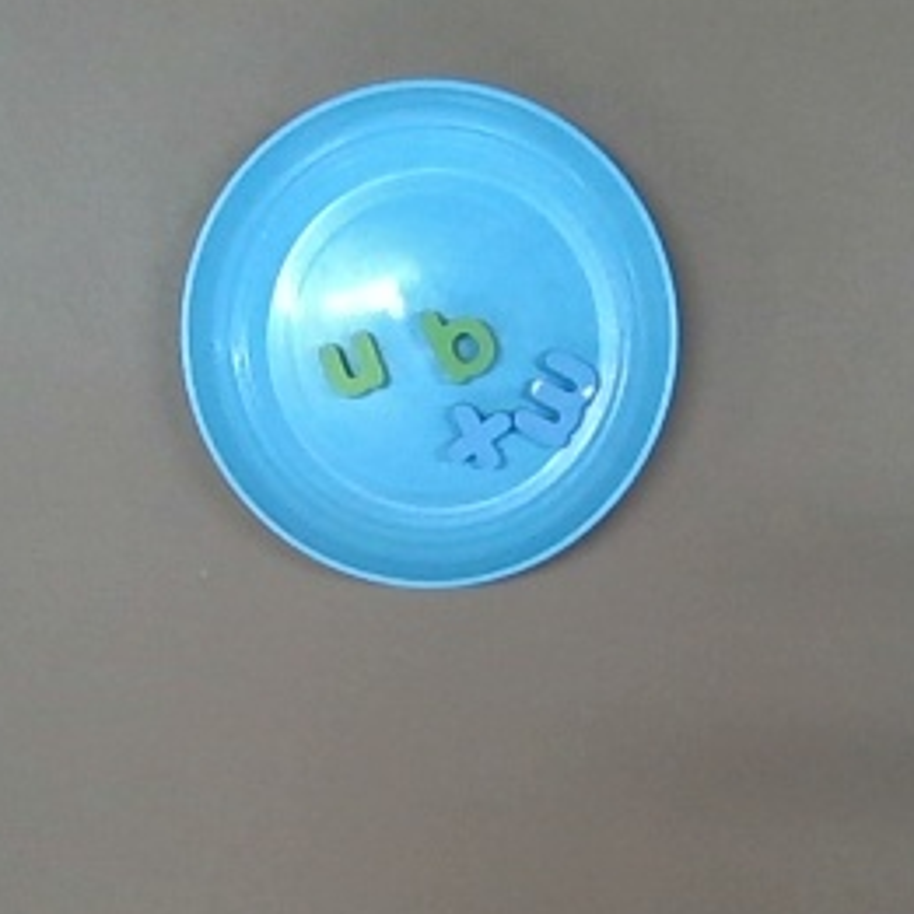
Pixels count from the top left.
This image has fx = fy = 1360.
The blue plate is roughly 19.9 centimetres across.
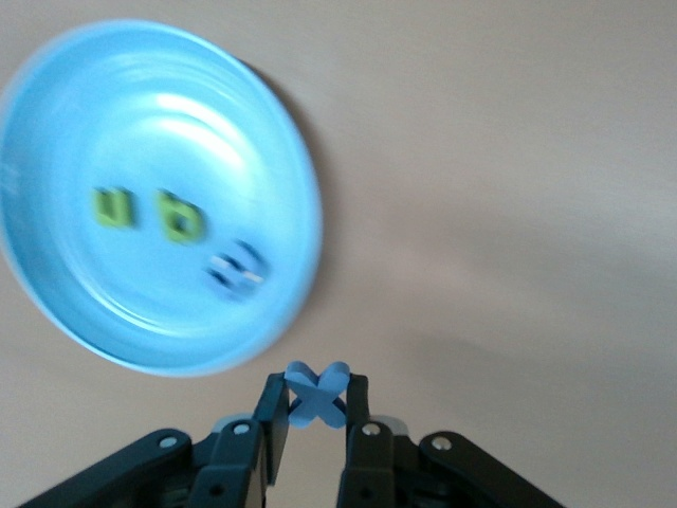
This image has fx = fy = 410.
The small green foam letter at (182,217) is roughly 2.3 centimetres across.
